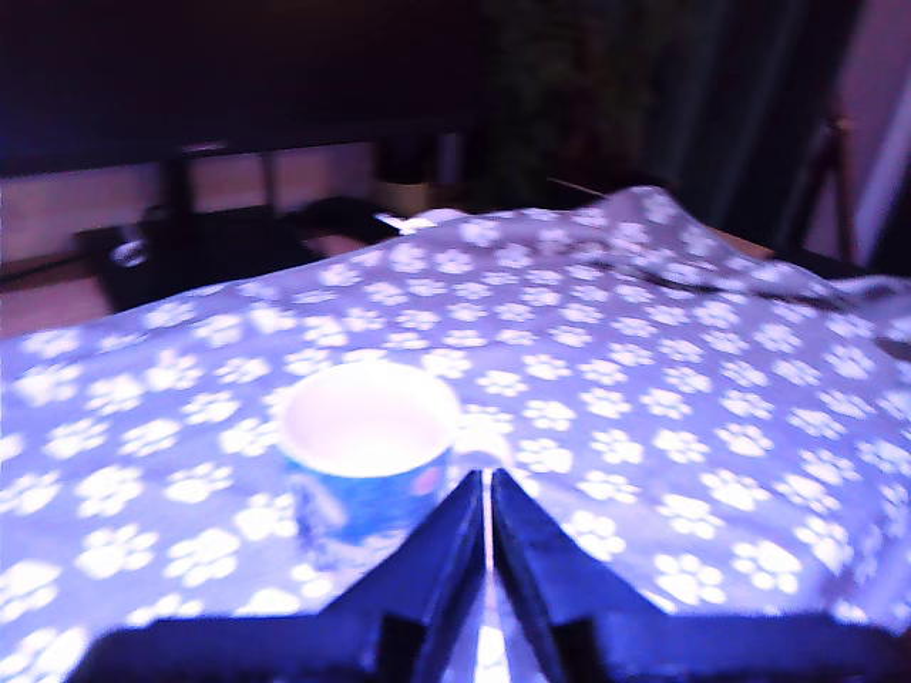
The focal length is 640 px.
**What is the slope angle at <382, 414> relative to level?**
approx. 82 deg

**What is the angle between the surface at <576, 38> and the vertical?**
approx. 3 deg

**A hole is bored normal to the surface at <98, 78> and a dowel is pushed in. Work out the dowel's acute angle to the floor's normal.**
approx. 88 deg

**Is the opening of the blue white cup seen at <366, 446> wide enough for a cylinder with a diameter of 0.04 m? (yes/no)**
yes

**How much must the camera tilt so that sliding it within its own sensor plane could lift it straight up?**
approx. 32 deg

